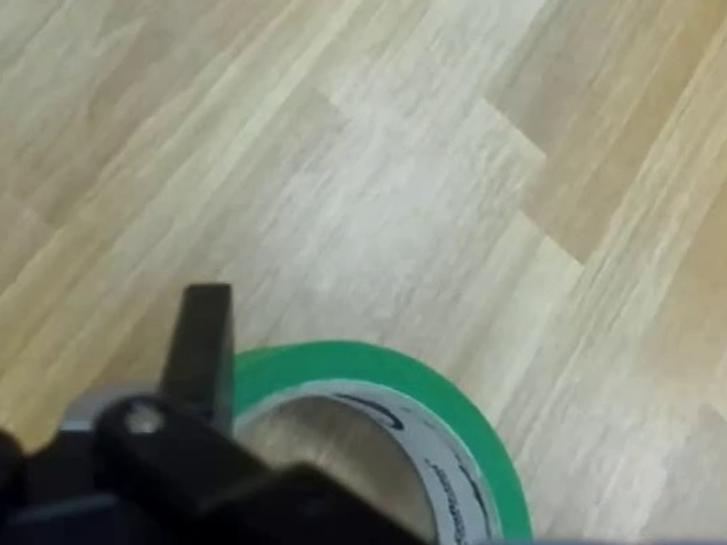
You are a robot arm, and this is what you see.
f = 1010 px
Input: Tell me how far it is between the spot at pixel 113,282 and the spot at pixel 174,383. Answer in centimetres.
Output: 10.4 centimetres.
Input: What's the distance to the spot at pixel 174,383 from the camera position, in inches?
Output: 5.0 inches.
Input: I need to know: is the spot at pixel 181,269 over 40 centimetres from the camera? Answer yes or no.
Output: No.
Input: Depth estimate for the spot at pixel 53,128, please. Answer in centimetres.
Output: 22.4 centimetres.
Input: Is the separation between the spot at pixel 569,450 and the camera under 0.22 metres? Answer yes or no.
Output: No.
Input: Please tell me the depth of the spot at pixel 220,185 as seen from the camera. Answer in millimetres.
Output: 241 millimetres.
